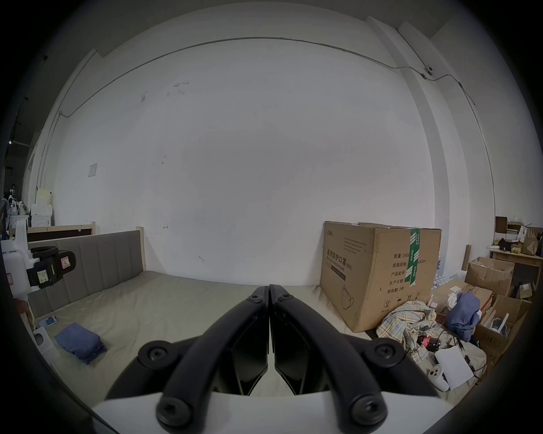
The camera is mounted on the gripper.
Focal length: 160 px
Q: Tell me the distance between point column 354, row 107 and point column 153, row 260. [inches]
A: 90.0 inches.
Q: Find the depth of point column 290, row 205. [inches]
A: 45.6 inches.
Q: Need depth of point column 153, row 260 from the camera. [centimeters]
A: 113.5 centimeters.
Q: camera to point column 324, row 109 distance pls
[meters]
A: 1.141 meters.
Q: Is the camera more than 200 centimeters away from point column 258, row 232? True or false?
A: False.
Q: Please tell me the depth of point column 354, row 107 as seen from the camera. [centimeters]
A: 113.6 centimeters.
